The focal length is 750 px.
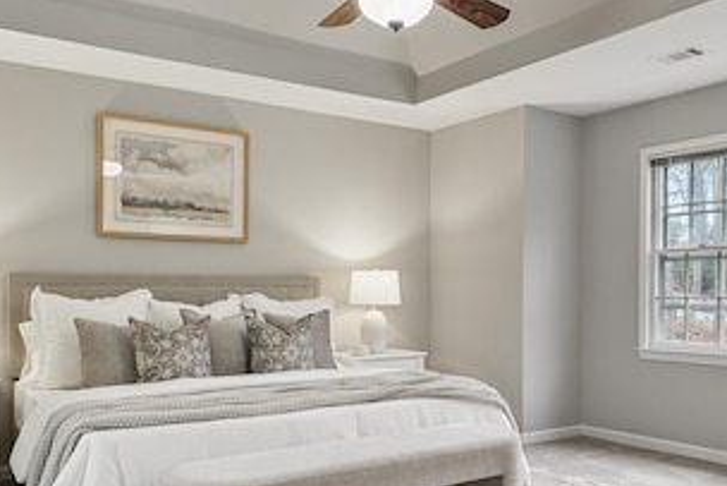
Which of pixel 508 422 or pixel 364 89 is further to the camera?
pixel 364 89

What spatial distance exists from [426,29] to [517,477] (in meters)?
3.18

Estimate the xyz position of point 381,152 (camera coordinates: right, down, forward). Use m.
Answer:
(0.17, -0.73, 6.26)

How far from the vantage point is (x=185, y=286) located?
17.3ft

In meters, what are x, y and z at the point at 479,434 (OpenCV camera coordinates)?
(0.53, 0.86, 3.31)

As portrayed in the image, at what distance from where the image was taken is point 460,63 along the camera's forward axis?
5.28m

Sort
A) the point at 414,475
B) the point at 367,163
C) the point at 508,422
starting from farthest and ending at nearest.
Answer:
the point at 367,163
the point at 508,422
the point at 414,475

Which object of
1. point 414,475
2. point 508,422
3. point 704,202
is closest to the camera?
point 414,475

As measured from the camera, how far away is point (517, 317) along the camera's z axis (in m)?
5.54

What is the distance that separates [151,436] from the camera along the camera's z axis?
291 cm

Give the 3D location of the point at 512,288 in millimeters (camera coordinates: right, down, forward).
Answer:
(1143, 347, 5596)

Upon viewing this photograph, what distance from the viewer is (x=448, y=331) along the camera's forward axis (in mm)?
6218

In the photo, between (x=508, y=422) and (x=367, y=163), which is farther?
(x=367, y=163)

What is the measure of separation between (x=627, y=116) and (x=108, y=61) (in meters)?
3.59

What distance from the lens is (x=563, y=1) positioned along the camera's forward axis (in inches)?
171

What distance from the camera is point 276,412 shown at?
10.8 ft

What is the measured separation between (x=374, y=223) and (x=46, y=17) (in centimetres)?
275

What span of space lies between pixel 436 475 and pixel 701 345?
2794 millimetres

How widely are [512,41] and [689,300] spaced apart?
2190mm

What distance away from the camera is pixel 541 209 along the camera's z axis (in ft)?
18.6

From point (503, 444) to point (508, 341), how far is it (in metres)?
2.38

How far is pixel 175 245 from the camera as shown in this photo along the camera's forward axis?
5348 millimetres
